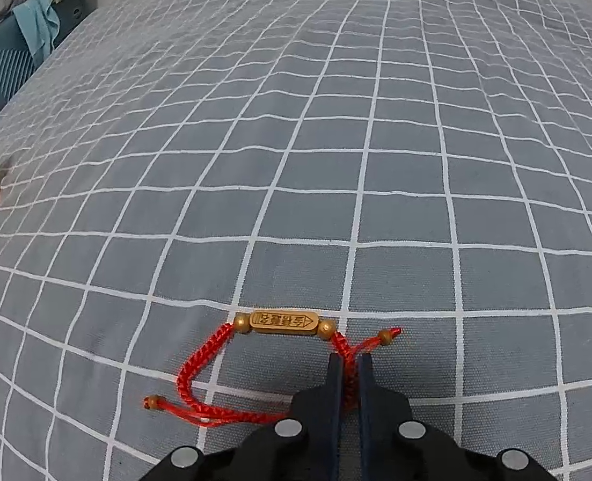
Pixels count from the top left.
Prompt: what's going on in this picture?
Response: a black two-fingered gripper is at a red braided bracelet with gold-coloured beads, lying on a grey fabric with a white grid pattern.

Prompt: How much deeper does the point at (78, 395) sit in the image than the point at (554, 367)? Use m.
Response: approximately 0.027 metres

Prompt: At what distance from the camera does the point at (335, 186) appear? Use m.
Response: approximately 0.181 metres

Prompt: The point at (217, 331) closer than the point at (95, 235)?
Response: yes

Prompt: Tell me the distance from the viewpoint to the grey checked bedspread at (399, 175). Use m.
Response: approximately 0.180 metres

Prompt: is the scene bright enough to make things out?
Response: yes, it's lit well enough

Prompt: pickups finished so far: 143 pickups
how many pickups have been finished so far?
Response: 143 pickups

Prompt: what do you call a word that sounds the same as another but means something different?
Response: it's called a homophone.

